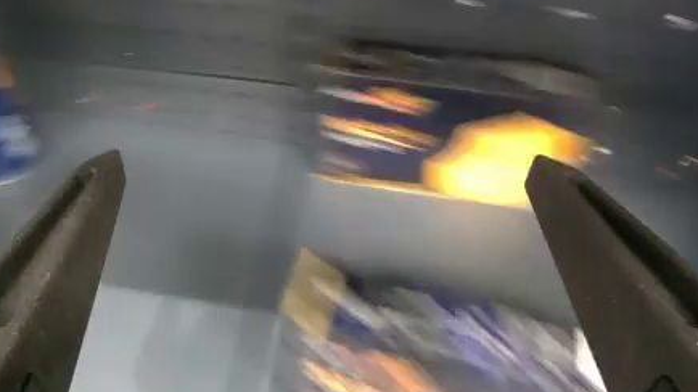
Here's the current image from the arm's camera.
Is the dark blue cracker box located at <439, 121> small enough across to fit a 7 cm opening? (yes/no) No.
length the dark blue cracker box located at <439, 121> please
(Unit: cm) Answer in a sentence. The estimate for the length of the dark blue cracker box located at <439, 121> is 22.2 cm.
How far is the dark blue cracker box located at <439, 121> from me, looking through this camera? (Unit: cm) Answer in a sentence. Seen from the camera, the dark blue cracker box located at <439, 121> lies at a depth of 38.1 cm.
